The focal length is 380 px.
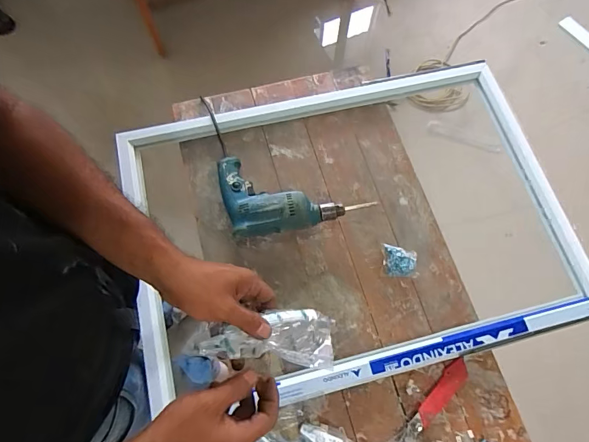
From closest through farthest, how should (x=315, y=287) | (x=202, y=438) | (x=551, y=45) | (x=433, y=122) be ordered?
1. (x=202, y=438)
2. (x=315, y=287)
3. (x=433, y=122)
4. (x=551, y=45)

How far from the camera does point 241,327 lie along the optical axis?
41.9 centimetres

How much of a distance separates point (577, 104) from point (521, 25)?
44.0 cm

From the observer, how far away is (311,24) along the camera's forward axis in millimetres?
2075

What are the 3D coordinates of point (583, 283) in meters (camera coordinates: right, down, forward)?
(0.534, 0.115, 0.702)

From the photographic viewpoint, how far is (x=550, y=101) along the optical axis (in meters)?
1.72

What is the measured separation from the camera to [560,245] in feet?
2.37

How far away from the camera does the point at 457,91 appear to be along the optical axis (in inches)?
63.05

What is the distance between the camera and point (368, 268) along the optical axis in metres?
0.74

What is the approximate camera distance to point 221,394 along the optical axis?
39.3 cm

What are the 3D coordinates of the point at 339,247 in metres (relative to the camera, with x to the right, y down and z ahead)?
(0.090, 0.052, 0.759)

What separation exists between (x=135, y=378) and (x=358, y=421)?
37.9 centimetres

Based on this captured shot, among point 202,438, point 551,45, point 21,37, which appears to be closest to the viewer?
point 202,438

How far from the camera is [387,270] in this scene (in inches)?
28.22

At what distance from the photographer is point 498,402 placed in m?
0.66

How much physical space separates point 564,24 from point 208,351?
7.078ft

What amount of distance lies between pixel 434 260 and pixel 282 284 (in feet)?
1.00

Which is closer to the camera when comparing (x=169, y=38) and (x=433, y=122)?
(x=433, y=122)

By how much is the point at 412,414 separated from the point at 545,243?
42.01 inches

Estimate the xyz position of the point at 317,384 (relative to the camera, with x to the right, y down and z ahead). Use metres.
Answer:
(0.038, 0.277, 0.643)

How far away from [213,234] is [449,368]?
0.50m

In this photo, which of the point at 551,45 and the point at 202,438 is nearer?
the point at 202,438
